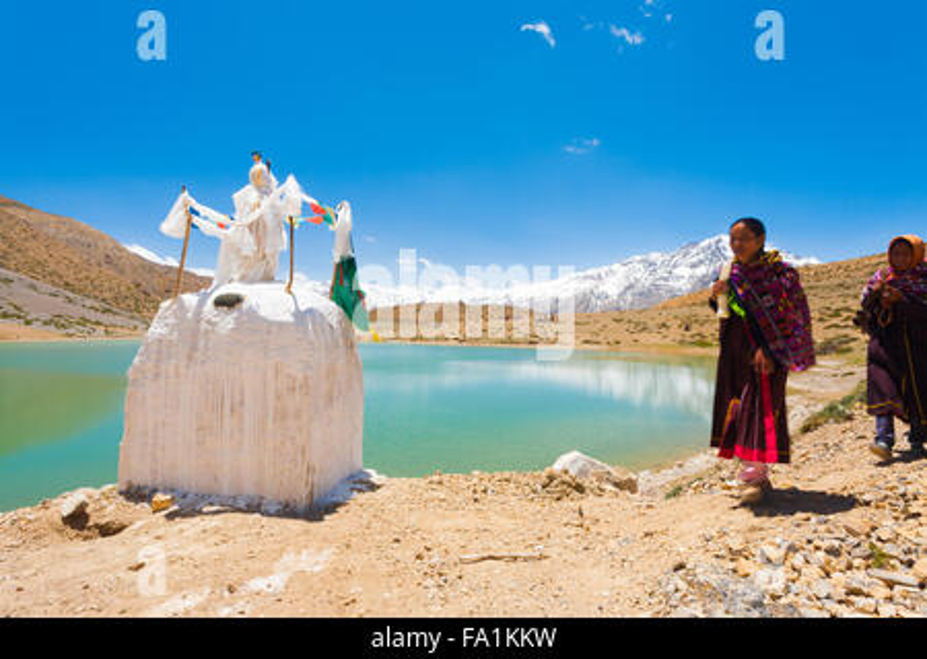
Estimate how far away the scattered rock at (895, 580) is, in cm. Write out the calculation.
Endpoints: (868, 574), (921, 583)
True span ≈ 31.4 cm
Span in the image = sqrt((921 - 868)^2 + (583 - 574)^2) = 54 px
Focal length ≈ 450 px
Distance from the camera = focal length * true span / span in the image = 450 * 31.4 / 54 = 261.7 cm
